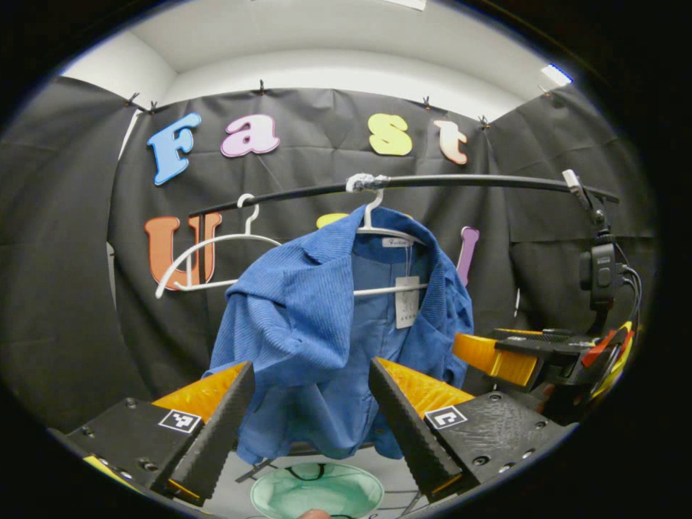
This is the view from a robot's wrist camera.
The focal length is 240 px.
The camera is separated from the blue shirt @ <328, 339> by 0.241m.
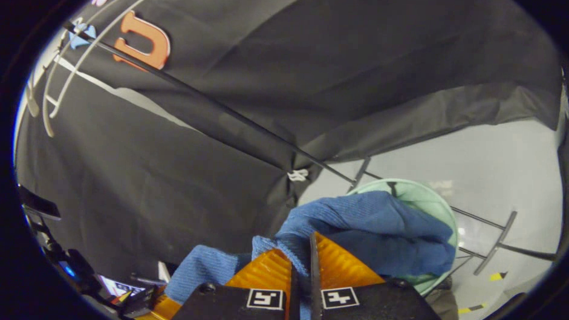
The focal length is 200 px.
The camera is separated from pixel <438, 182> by 0.630m.
